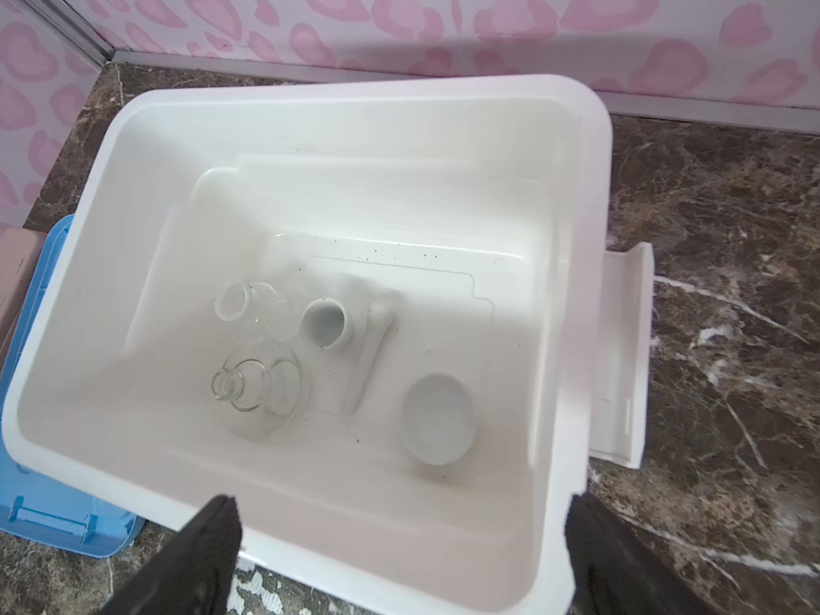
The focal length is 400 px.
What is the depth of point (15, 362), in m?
0.48
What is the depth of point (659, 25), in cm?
32.1
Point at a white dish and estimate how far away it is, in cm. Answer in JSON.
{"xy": [437, 419], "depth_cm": 31.4}
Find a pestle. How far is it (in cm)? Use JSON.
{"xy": [369, 356], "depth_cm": 35.7}
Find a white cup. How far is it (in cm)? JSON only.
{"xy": [326, 324], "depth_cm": 35.2}
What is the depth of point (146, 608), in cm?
6.3
